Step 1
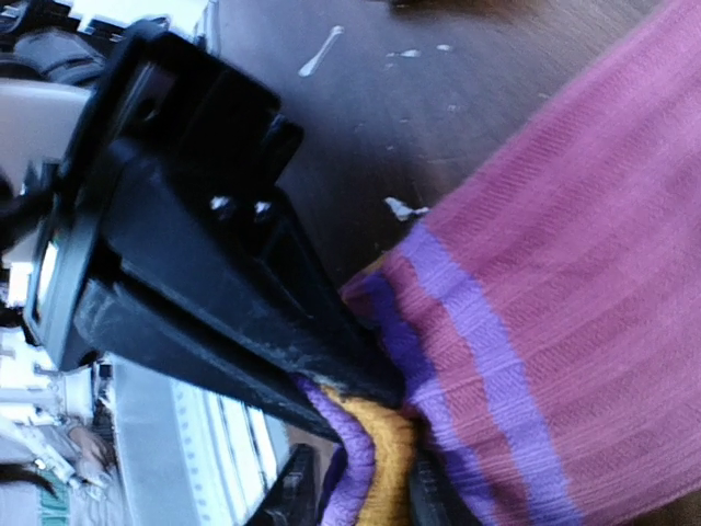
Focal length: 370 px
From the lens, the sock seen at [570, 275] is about 0.067 m away.
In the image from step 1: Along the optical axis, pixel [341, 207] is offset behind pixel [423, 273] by 0.047 m.
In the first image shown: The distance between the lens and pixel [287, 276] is 0.108 m.
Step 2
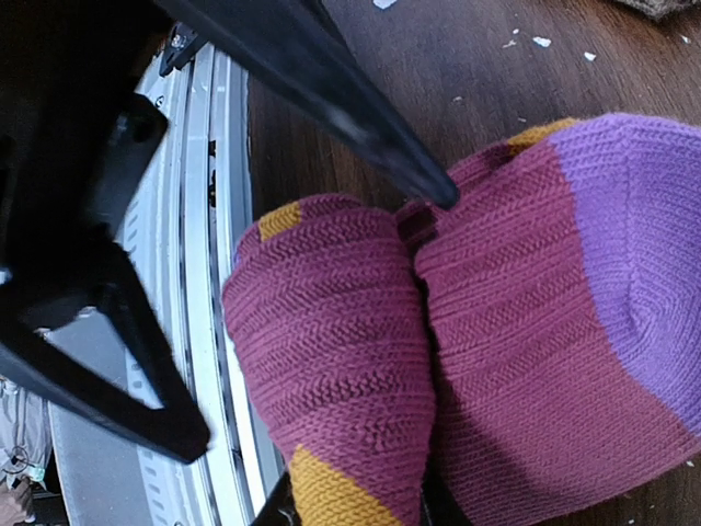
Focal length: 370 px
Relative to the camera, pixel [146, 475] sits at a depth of 0.184 m.
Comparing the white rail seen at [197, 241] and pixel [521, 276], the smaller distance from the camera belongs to pixel [521, 276].
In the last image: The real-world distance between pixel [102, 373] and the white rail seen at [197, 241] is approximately 0.173 m.
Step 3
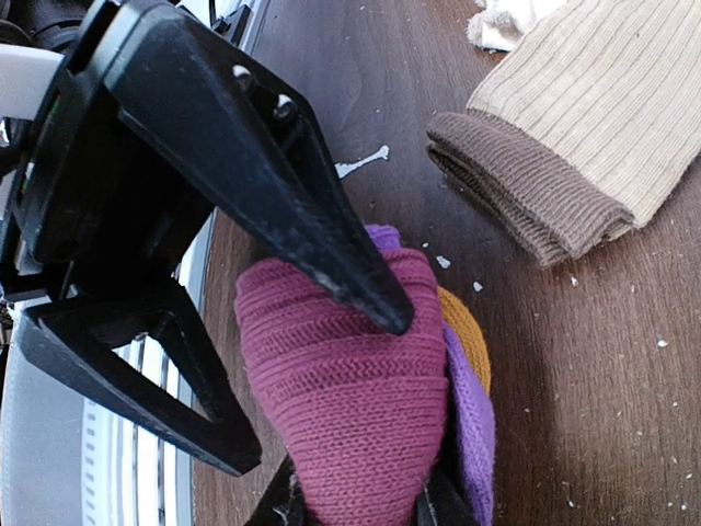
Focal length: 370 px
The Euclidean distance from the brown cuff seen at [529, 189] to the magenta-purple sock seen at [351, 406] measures 0.072 m.
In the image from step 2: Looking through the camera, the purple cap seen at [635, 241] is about 0.059 m away.
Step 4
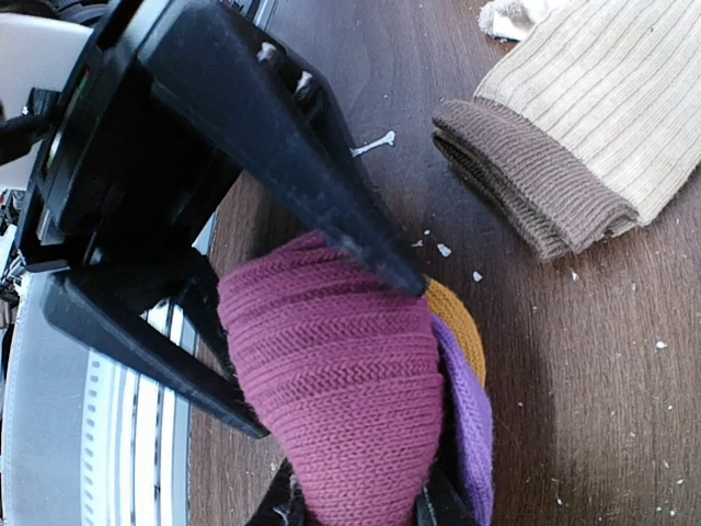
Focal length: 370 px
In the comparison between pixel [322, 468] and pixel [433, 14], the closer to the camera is pixel [322, 468].
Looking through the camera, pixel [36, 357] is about 0.312 m away.
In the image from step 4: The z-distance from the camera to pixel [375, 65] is 0.161 m.
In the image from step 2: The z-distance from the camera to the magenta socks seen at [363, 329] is 0.070 m.
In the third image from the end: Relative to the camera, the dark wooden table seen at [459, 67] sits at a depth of 0.102 m.
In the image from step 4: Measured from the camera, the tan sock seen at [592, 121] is 0.090 m away.
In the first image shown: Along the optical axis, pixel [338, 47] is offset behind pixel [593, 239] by 0.088 m.
